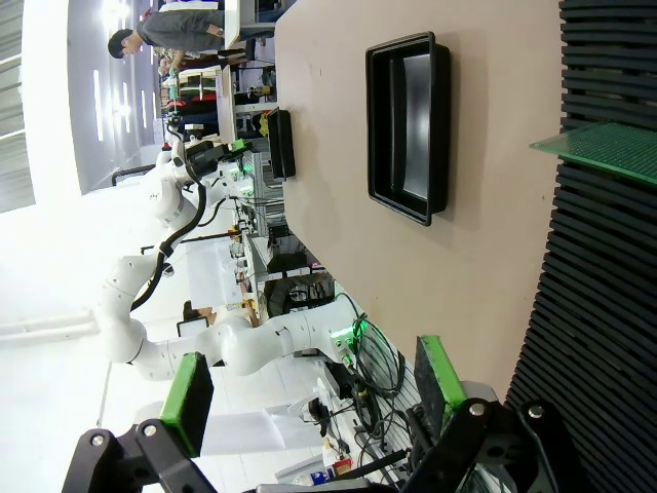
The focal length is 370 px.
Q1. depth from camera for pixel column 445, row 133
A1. 337 mm

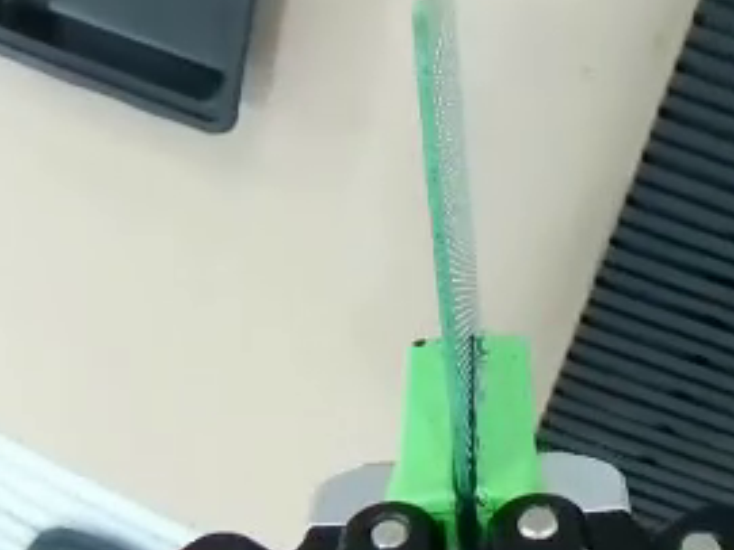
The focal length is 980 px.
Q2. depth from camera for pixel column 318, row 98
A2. 352 mm

